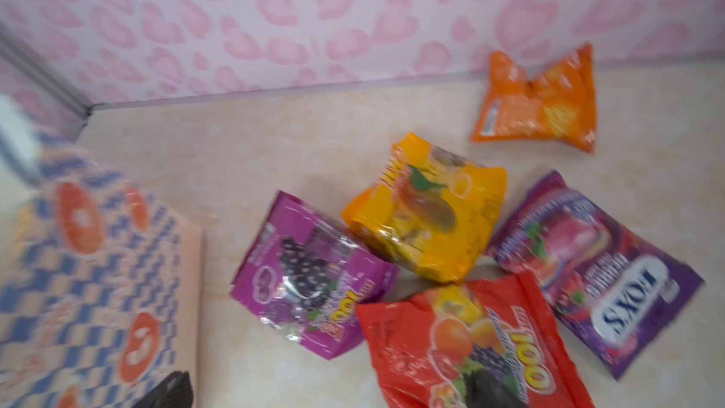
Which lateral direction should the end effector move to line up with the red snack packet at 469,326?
right
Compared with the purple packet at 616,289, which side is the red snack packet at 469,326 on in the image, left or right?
left
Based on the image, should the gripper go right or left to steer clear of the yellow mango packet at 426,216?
left
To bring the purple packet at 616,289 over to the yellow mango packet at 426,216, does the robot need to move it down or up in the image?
up
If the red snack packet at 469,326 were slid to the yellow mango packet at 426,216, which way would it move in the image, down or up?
up
